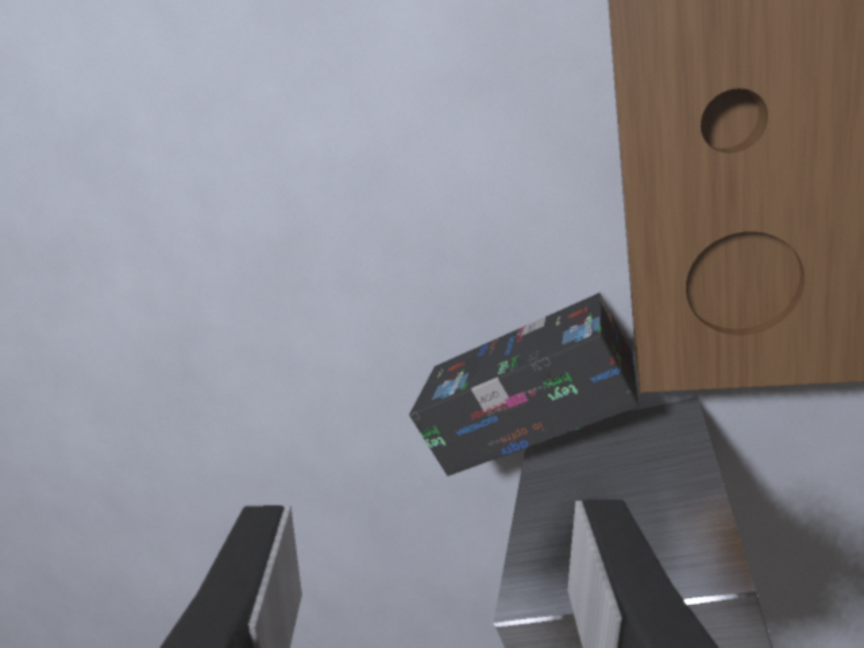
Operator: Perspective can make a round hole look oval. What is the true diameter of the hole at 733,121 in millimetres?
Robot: 21 mm
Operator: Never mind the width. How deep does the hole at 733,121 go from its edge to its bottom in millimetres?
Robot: 14 mm
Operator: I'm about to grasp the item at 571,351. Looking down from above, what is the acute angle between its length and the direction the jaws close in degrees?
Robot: 30 degrees
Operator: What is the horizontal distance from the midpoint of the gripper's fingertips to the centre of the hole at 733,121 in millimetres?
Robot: 95 mm
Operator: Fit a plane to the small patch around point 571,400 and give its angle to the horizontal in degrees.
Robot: 0 degrees
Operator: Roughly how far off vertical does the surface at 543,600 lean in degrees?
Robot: 0 degrees
